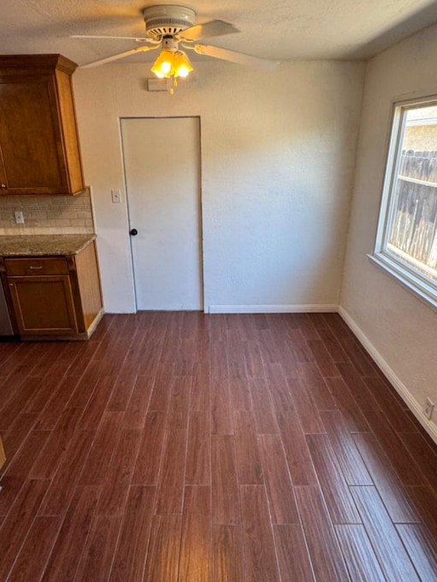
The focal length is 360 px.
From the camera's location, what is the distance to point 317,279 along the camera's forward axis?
391 centimetres

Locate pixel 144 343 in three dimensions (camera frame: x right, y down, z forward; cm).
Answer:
(-71, 49, 343)

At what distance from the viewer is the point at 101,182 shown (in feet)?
11.4

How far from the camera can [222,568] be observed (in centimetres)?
163

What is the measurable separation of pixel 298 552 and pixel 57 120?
3369 mm

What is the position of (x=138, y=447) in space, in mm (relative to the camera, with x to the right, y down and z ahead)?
(-498, 958, 2252)

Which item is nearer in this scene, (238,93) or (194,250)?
(238,93)

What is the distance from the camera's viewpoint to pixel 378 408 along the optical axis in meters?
2.59

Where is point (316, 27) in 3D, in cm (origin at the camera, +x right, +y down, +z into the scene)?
(62, -167, 223)

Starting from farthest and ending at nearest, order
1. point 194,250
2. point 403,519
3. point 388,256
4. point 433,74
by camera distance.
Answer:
point 194,250, point 388,256, point 433,74, point 403,519

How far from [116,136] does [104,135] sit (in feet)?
0.35

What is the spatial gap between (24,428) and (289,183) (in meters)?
3.02

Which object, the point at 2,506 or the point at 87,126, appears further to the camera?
the point at 87,126

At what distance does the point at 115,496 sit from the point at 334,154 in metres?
3.28

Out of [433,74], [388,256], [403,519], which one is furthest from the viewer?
[388,256]

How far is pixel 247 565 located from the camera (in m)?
1.64

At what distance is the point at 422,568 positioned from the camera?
164cm

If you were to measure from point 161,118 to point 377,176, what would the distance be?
2003 mm

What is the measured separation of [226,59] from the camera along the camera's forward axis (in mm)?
2024

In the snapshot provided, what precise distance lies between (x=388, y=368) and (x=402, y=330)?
1.24ft

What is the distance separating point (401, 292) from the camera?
2686 mm

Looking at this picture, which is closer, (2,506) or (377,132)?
(2,506)

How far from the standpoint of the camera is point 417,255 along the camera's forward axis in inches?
104
